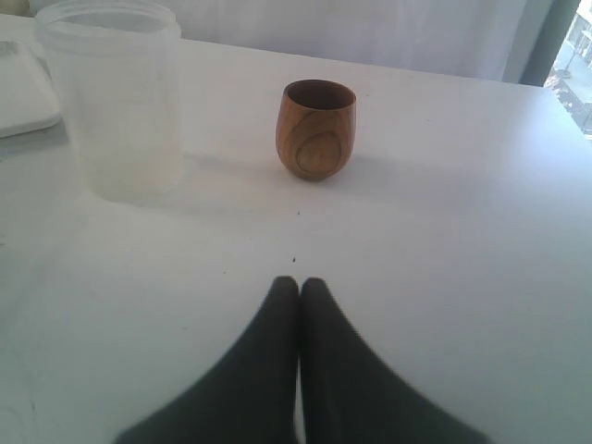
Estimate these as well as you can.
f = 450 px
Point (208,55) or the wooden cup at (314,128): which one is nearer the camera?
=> Should be the wooden cup at (314,128).
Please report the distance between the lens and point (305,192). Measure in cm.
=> Around 42.2 cm.
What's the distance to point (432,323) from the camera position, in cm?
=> Depth: 30.9 cm.
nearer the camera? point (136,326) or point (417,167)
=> Point (136,326) is closer to the camera.
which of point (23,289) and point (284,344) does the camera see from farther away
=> I think point (23,289).
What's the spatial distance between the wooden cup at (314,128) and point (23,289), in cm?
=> They're about 24.7 cm apart.
